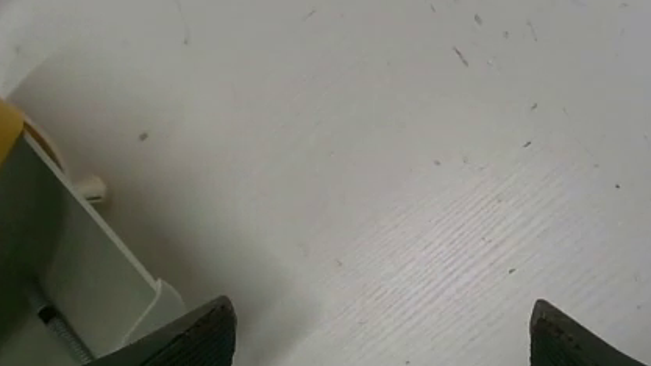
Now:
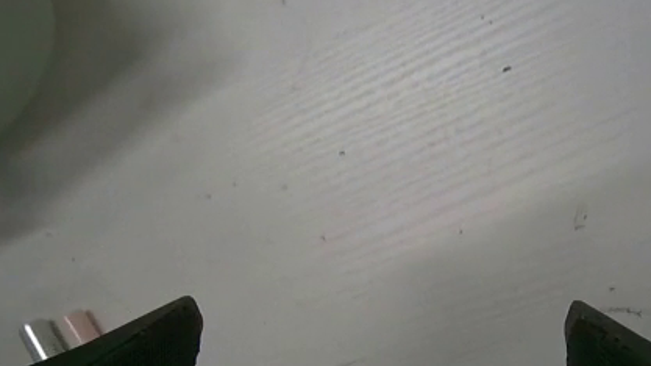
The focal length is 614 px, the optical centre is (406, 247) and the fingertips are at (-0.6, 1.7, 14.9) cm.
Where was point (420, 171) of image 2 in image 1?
[468, 362]
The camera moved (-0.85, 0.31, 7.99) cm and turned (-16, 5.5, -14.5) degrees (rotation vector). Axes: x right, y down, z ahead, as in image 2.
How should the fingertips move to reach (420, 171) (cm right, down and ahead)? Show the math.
Same point in image 1: (468, 362)
Lens distortion: small
With the camera's turn undone = (468, 362) rotated by (16, -5.5, 14.5) degrees = (400, 195)
Parallax in y = 195 - 171 = 24 px
Pixels from centre = 195 - 247 = -52 px
Depth = (focal length × move down - pixels from centre × move ahead) / parallax = (614 × 0.31 - (-52) × 7.99) / 24 = (190.34 - (-415.48)) / 24 = 605.82 / 24 = 25.2 cm
Right of the camera = (x - centre x) × depth / focal length = (420 - 406) × 25.2 / 614 = 0.6 cm
Down from the camera = (y - centre y) × depth / focal length = (171 - 247) × 25.2 / 614 = -3.1 cm
From the fingertips = (right, down, depth) - fingertips = (0.6, -3.1, 25.2) - (-0.6, 1.7, 14.9) = (1.2, -4.8, 10.3) cm
Would the fingertips close on that exact spot? no
